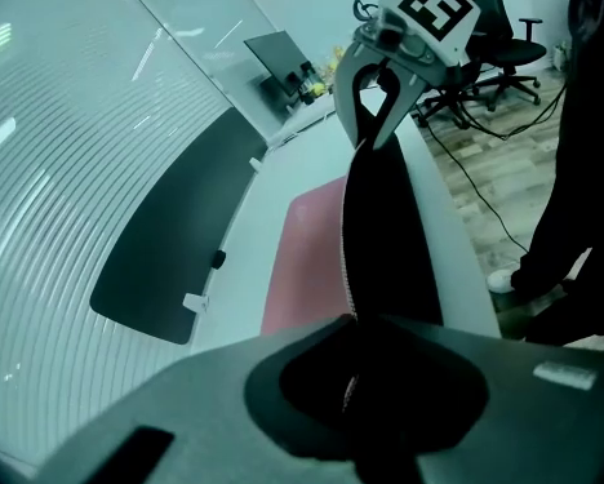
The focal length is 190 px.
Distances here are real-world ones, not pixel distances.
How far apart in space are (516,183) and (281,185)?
1.218 metres

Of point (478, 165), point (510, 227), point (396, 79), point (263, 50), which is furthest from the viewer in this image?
point (478, 165)

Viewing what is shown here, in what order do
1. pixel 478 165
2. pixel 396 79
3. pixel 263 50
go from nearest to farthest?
pixel 396 79
pixel 263 50
pixel 478 165

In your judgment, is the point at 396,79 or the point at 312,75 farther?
the point at 312,75

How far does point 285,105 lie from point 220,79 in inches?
18.26

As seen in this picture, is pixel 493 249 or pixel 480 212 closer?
pixel 493 249

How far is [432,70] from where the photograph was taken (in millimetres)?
123

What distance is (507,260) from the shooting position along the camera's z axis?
1.888 feet

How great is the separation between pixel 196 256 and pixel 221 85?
0.712m

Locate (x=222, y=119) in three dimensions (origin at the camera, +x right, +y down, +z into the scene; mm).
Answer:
(-312, -436, 640)

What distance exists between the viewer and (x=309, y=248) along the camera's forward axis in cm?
33.6

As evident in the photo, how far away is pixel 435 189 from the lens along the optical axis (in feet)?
0.739

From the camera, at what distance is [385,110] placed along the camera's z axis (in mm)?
167

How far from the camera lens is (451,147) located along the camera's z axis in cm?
101.1

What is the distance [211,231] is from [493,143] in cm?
163.1

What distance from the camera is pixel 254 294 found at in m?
0.382

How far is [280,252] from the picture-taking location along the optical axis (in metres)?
0.382

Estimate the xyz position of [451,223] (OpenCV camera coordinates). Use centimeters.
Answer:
(17.8, -1.9, 19.0)

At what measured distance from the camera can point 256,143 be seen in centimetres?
76.6

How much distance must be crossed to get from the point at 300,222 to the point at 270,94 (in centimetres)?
99.0

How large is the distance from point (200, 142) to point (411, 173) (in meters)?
0.615

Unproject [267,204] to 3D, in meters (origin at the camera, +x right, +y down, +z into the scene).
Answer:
(-0.096, -0.102, 0.540)

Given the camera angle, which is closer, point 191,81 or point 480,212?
point 191,81
